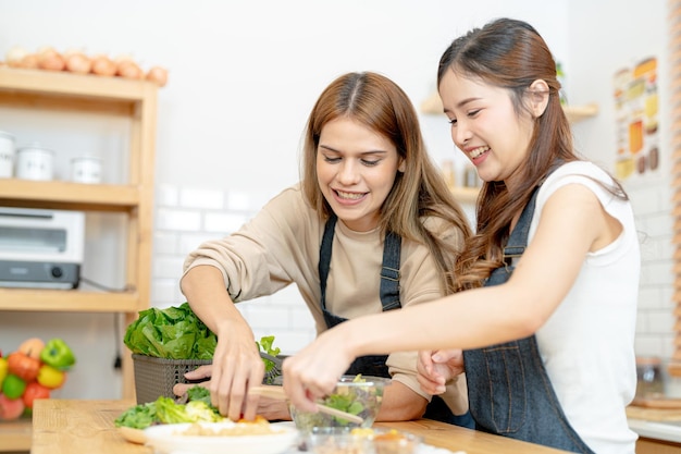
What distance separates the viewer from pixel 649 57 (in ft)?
12.6

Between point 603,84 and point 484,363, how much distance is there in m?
3.00

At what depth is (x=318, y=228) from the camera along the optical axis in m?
2.24

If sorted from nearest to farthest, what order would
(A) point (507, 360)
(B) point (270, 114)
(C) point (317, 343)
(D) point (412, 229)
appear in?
(C) point (317, 343) < (A) point (507, 360) < (D) point (412, 229) < (B) point (270, 114)

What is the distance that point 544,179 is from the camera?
62.6 inches

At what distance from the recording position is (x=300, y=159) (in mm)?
2350

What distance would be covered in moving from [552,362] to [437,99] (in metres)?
2.81

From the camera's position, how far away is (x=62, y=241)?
11.6 ft

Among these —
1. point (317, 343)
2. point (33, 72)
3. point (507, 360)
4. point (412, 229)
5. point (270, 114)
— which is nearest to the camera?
point (317, 343)

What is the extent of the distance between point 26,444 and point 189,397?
204 centimetres

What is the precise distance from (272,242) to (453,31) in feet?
8.75

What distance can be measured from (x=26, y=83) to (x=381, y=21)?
71.0 inches

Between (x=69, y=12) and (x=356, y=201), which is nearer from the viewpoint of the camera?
(x=356, y=201)

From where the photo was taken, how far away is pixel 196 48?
13.4 ft

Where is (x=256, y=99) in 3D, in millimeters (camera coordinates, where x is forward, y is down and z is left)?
(4141, -625, 414)

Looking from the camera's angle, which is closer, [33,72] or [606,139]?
[33,72]

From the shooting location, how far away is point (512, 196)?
5.35ft

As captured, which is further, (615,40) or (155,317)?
(615,40)

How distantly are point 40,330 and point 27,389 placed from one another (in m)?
0.45

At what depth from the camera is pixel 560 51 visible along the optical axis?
460 cm

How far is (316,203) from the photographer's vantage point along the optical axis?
2.22 meters

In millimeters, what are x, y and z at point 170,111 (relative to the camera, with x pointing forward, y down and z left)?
(3998, -546, 807)

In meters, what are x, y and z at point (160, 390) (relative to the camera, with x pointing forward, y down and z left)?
(1.64, 0.32, 0.35)
